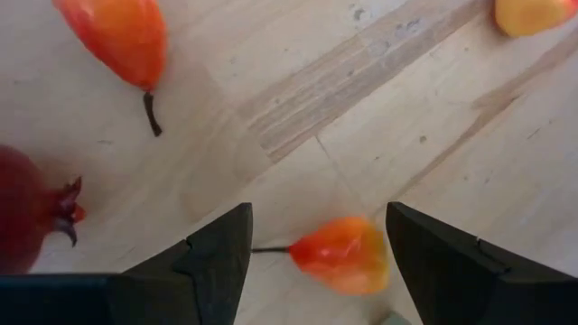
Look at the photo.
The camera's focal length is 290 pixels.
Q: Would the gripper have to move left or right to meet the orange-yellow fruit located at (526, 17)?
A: right
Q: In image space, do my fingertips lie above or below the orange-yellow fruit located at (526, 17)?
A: below
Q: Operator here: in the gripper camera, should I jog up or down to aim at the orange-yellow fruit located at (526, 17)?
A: up
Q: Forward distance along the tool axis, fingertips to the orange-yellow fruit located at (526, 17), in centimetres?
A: 4.3
